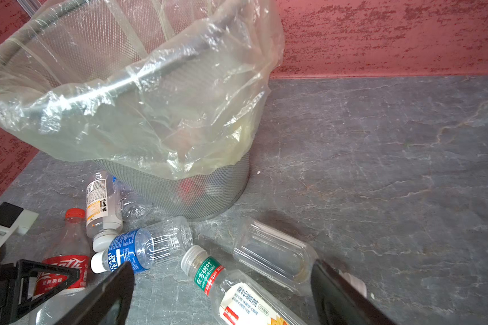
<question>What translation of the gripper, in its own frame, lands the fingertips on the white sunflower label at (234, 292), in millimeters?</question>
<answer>Right: 20 mm / down: 155 mm / forward: 84 mm</answer>
